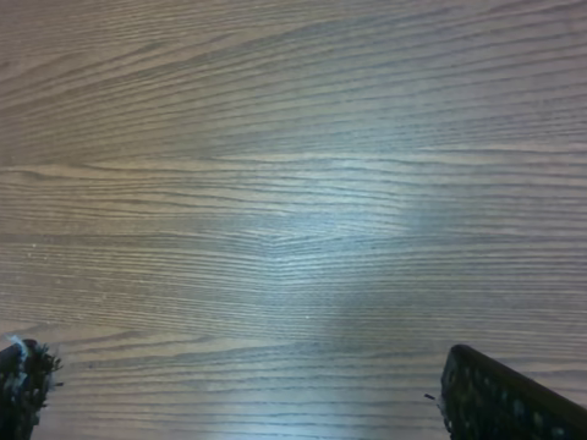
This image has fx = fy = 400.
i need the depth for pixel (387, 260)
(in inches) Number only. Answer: 13
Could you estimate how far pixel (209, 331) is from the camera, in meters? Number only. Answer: 0.35
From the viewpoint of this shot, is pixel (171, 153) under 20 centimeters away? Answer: no
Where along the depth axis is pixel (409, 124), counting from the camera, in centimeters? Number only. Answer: 34
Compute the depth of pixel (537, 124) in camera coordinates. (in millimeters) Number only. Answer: 329
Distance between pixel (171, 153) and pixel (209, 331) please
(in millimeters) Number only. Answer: 171
